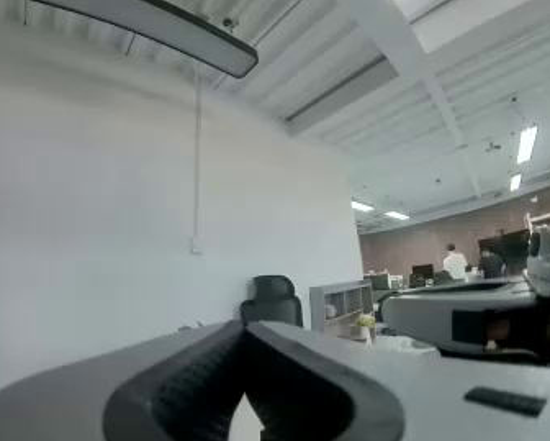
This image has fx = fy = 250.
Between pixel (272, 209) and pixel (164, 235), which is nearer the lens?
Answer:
pixel (164, 235)
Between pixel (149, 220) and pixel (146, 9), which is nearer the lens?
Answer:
pixel (146, 9)
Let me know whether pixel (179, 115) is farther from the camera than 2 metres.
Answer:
no
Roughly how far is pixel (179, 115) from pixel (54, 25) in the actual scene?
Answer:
~0.96 metres
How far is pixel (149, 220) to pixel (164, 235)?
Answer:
~0.11 metres
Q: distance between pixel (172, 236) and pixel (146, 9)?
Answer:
~1.09 metres
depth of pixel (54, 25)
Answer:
~0.83 metres
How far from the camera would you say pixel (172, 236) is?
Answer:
~1.24 metres
